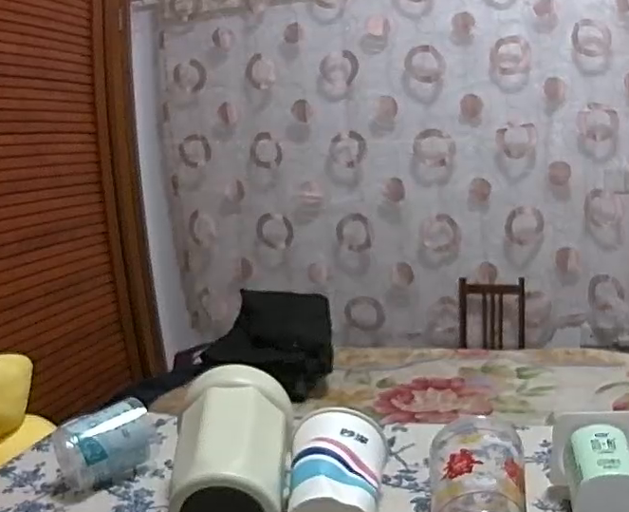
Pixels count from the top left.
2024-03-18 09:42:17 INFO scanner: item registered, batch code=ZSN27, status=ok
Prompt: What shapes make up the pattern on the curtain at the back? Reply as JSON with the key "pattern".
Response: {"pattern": "rings and dots"}

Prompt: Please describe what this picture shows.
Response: Several cups and containers sit on a flower-patterned covering in a room with a patterned curtain, a wooden chair and a slatted wooden panel.

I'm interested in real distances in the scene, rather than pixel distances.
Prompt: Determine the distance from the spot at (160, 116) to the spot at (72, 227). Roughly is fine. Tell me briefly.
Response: Close to 1.2 m.

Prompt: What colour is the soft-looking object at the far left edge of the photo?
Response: Yellow

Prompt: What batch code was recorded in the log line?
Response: ZSN27

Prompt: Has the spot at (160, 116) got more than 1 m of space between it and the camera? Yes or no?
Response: Yes

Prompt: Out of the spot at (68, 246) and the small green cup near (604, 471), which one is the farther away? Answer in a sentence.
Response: The spot at (68, 246) is further.

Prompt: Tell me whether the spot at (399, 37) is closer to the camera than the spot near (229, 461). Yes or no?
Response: No

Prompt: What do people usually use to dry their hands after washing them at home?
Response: A towel

